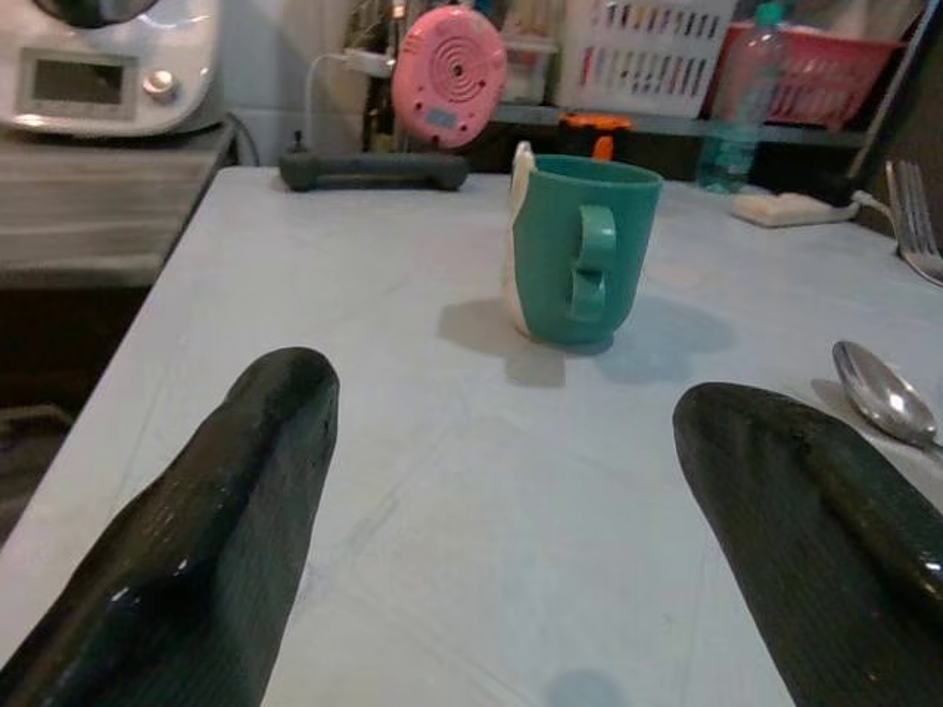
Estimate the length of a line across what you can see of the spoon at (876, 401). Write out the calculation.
True size ≈ 2.6 cm
Edge pixels: (862, 416), (901, 377)
Size in the image = √((901 - 862)² + (416 - 377)²) = 55 px
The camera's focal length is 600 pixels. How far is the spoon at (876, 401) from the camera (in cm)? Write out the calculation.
Depth = focal length · true size / size in the image = 600 · 2.6 / 55 = 28.4 cm
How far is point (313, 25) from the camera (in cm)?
97.0
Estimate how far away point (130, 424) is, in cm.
24.6
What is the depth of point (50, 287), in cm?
39.6
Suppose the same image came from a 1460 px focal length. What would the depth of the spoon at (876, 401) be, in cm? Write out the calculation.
Depth = focal length · true size / size in the image = 1460 · 2.6 / 55 = 69.0 cm
